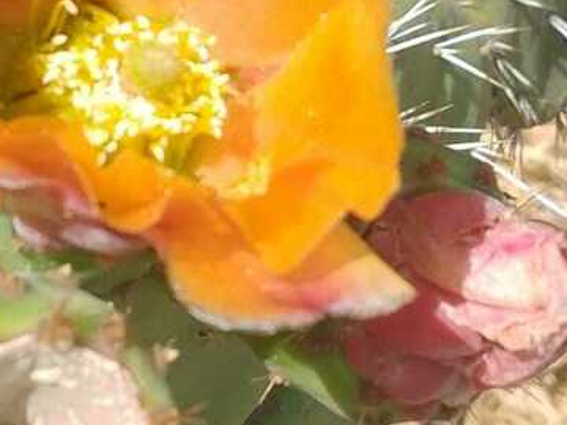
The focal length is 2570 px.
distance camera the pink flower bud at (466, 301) Approx. 31 cm
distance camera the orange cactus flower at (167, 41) Approx. 32 cm
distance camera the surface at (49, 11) Approx. 32 cm
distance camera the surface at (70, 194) Approx. 28 cm
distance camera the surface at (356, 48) Approx. 30 cm
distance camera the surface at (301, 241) Approx. 29 cm
